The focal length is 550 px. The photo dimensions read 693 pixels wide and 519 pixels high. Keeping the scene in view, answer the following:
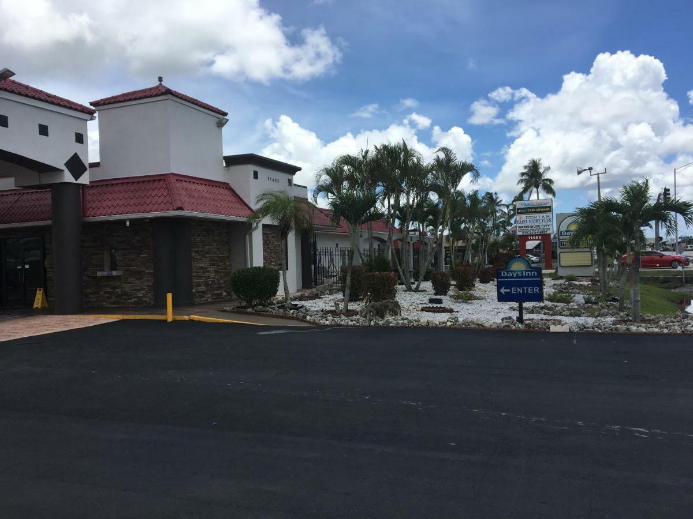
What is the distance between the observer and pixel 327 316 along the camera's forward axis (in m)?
14.9

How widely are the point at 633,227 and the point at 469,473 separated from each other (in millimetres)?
11291

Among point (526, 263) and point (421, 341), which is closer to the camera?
point (421, 341)

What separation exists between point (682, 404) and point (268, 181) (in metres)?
16.6

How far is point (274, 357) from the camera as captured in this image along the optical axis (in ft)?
31.3

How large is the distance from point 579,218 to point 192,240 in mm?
12057

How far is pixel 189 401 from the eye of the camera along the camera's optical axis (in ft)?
22.7

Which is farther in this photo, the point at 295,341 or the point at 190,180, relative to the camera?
the point at 190,180

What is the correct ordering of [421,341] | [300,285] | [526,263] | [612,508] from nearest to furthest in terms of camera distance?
[612,508]
[421,341]
[526,263]
[300,285]

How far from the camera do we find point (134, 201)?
56.1 ft

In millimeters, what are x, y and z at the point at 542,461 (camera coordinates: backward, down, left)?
(-4809, 1773, -1718)

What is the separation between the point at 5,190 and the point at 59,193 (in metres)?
5.27

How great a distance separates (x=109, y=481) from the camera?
454 centimetres

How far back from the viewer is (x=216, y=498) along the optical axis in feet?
13.8

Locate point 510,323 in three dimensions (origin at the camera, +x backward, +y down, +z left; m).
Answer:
(-13.25, 1.54, -3.95)

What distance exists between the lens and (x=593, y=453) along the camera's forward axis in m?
4.97

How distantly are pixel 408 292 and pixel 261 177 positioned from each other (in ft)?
23.7

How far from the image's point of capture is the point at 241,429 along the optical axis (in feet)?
19.0

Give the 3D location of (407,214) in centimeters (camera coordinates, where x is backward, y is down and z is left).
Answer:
(-2197, -179, -244)

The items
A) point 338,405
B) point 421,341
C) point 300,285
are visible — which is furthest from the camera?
point 300,285

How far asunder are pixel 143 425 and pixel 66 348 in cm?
595

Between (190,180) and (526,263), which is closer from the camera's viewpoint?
(526,263)

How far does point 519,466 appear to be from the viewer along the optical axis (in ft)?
15.4
